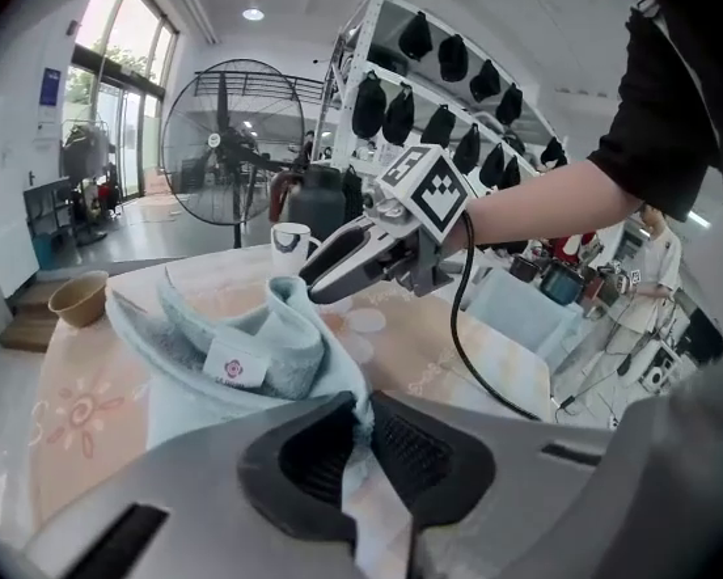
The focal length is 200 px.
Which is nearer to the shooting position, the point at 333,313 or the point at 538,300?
the point at 333,313

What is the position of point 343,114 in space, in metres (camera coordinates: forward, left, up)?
(0.657, 0.068, 0.716)

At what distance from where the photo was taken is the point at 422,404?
87 millimetres

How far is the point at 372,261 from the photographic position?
19.6 cm

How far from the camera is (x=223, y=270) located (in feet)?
1.17

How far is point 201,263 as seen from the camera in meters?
0.36

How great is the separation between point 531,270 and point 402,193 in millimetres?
1527

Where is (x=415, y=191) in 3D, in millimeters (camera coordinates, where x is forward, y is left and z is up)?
(160, -47, 85)

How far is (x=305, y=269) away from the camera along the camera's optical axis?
0.762 ft

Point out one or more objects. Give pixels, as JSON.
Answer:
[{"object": "white label", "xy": [233, 362]}]

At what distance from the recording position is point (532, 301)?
1.09 metres

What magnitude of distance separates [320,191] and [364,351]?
351 millimetres

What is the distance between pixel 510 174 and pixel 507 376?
4.688 ft

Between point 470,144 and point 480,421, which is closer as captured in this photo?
point 480,421

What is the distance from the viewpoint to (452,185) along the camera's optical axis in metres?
0.17

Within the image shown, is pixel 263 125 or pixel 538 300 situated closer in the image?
pixel 263 125

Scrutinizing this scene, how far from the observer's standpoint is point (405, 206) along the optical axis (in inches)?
6.57

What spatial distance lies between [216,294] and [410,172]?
0.34m
